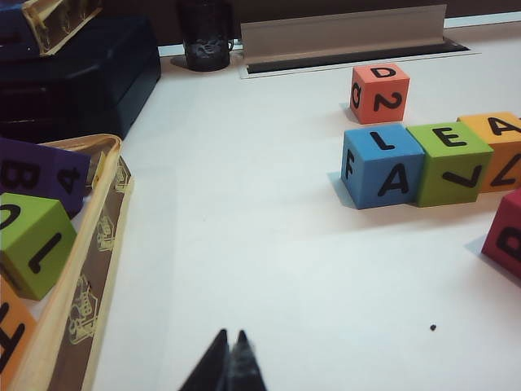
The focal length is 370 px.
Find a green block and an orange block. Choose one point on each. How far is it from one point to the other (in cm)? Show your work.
Green block: at (449, 161), depth ≈ 28.6 cm
Orange block: at (501, 147), depth ≈ 29.5 cm
Offset across the image ≈ 4.7 cm
Depth offset = 29.5 - 28.6 = 0.9 cm
Distance = √(offset across the image² + depth offset²) = √(4.7² + 0.9²) = 4.8 cm
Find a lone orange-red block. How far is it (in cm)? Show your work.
Position in the image: (380, 93)
Edge pixels: (351, 94), (407, 94)
Span in the image = 407 - 351 = 56 px
Physical span ≈ 6.4 cm
Depth = focal length × physical span / span in the image = 370 × 6.4 / 56 = 42.3 cm
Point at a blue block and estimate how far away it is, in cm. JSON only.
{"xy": [383, 165], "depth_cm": 29.0}
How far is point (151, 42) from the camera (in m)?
0.564
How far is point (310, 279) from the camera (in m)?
0.259
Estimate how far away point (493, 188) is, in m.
0.321
